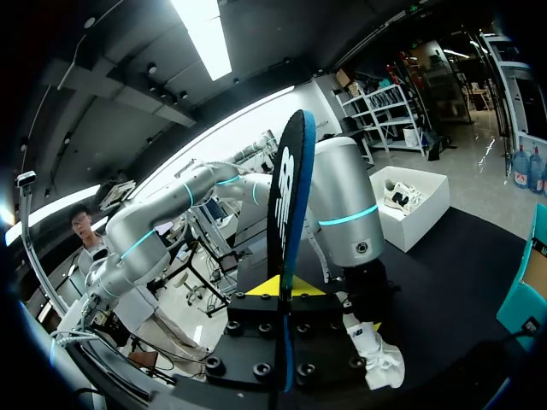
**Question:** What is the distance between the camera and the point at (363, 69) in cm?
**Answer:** 240

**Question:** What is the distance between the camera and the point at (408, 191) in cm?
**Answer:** 62

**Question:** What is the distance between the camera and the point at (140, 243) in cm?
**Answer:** 30

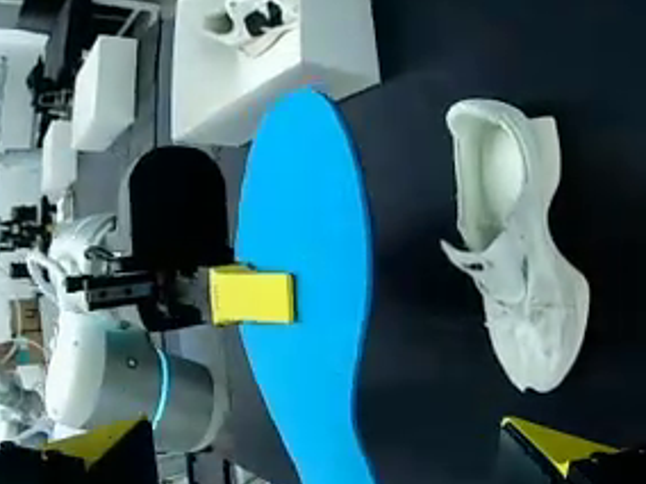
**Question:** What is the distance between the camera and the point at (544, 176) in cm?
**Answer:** 44

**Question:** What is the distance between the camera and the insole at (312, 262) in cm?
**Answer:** 20

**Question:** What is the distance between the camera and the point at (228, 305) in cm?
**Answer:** 21

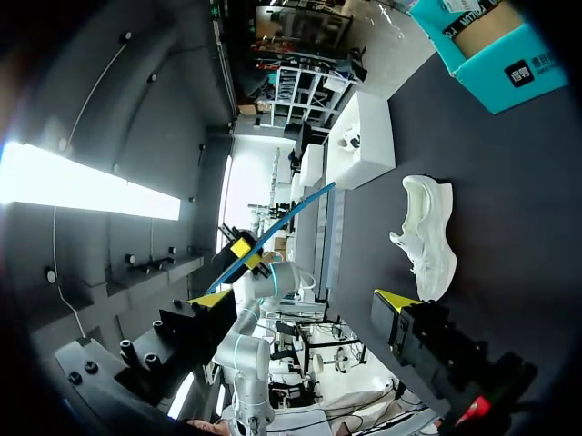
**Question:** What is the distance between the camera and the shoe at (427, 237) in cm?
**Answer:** 32

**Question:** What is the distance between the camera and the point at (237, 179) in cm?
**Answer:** 477

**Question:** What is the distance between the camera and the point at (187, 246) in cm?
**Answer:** 428

